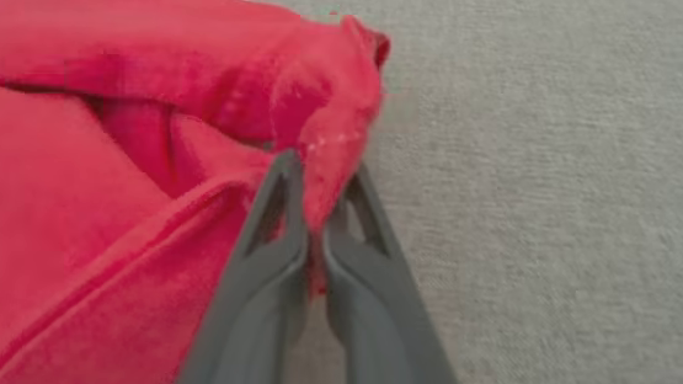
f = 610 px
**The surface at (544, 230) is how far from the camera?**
about 0.167 m

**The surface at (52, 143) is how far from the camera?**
about 0.155 m

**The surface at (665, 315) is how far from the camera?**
about 0.152 m

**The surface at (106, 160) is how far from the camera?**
about 0.151 m

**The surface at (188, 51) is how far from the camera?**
about 0.162 m

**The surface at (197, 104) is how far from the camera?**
about 0.164 m

